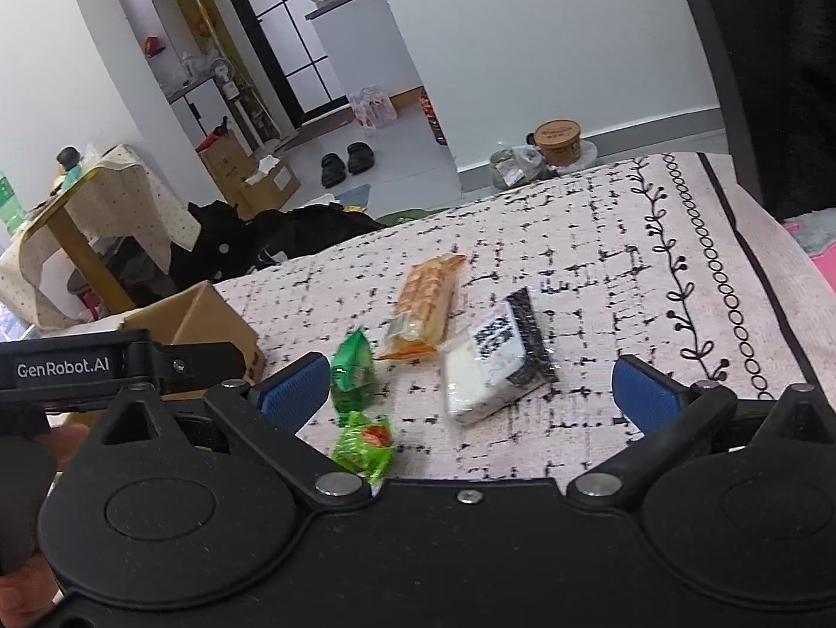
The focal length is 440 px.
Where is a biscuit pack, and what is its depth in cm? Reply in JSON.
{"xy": [424, 307], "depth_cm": 30.2}
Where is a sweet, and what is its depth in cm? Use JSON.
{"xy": [363, 446], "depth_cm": 22.6}
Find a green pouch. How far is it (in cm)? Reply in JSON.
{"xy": [351, 368], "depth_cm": 26.2}
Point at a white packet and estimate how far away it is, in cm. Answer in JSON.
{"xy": [493, 364], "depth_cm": 23.5}
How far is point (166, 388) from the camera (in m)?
0.128
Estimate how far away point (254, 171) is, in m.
1.987
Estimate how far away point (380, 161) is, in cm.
192.7
